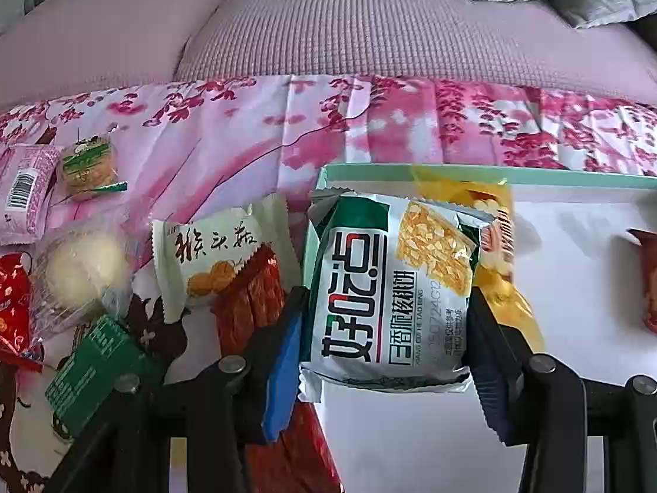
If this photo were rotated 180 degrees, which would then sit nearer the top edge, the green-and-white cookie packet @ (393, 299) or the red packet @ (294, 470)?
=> the red packet
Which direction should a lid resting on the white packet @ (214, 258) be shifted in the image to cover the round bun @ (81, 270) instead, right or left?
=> left
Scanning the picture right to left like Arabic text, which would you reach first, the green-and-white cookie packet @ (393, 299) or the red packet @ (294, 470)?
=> the green-and-white cookie packet
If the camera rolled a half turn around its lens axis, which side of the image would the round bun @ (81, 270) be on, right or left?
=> right
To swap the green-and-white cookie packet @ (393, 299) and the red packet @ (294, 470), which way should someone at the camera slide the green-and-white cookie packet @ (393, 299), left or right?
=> left
